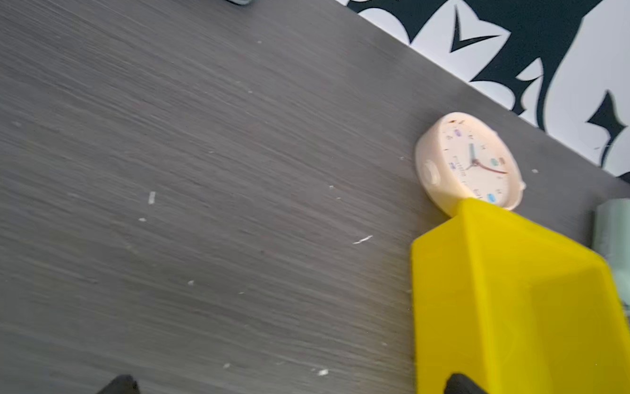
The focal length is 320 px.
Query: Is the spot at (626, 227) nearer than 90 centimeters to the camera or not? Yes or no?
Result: Yes
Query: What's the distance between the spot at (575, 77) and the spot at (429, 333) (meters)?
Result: 0.508 meters
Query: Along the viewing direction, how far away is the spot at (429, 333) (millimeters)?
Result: 274 millimeters
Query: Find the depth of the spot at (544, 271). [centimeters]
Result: 36.2 centimeters
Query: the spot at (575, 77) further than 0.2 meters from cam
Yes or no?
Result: Yes
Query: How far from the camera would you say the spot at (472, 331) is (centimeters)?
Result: 23.9 centimeters
